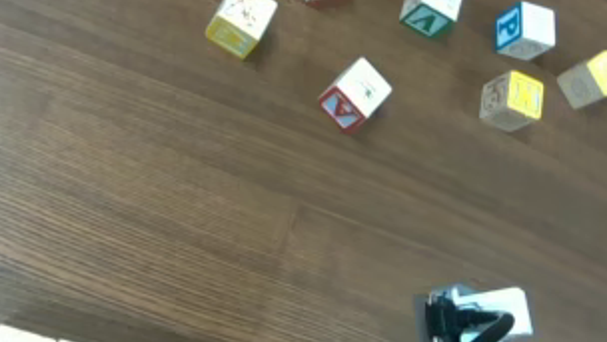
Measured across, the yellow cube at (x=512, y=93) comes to 0.042 m.
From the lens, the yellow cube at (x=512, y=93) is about 0.452 m away.
